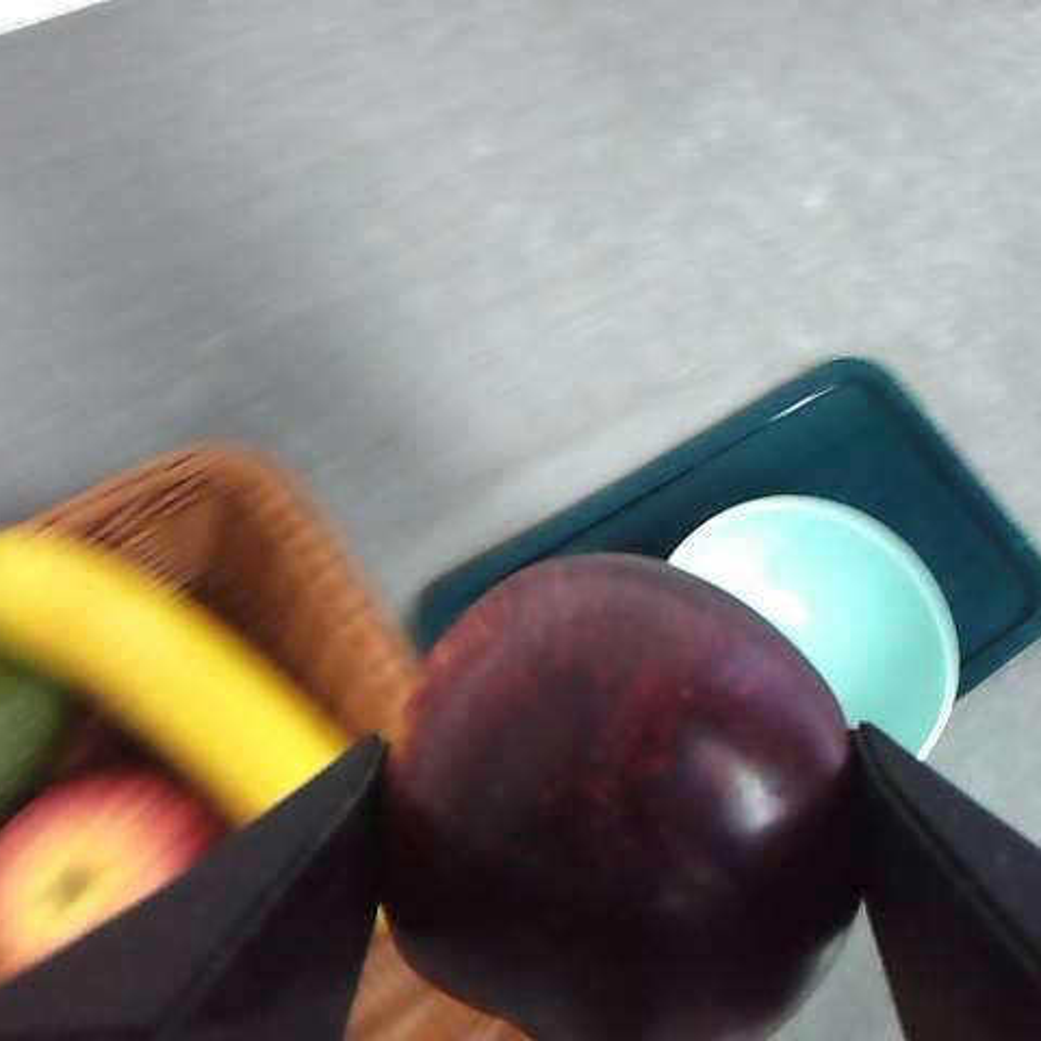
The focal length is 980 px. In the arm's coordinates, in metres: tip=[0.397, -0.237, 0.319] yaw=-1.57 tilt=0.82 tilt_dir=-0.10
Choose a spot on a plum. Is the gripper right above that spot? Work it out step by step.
Plum: at (619, 818)
Going straight down, the gripper lands at: (631, 758)
Gap right in the image ≈ -0.005 m
Gap up in the image ≈ -0.012 m
Image right, in the arm's axes = (cos(yaw), sin(yaw)) = (cos(-1.57), sin(-1.57)) = (0.001, -1.000)
Image up, in the arm's axes = (-sin(yaw), cos(yaw)) = (1.000, 0.001)
Move = gap right × image right + gap up × image up = -0.005 × (0.001, -1.000) + (-0.012) × (1.000, 0.001) = (-0.012, 0.005) m
Goal = tip + move = (0.397, -0.237) + (-0.012, 0.005) = (0.385, -0.232) m
Length of the move = √((-0.012)² + 0.005²) = 0.013 m
Lined up (within 0.02 m)? 0.013 < 0.02, so yes
